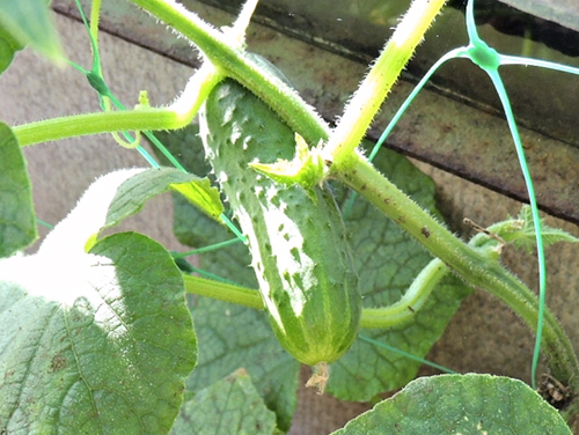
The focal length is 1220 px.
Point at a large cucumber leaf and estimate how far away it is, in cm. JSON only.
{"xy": [373, 265], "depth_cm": 56.2}
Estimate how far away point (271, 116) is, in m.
0.45
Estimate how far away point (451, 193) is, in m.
0.55
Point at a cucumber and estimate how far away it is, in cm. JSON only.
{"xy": [283, 229], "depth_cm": 42.8}
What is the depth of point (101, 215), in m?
0.42
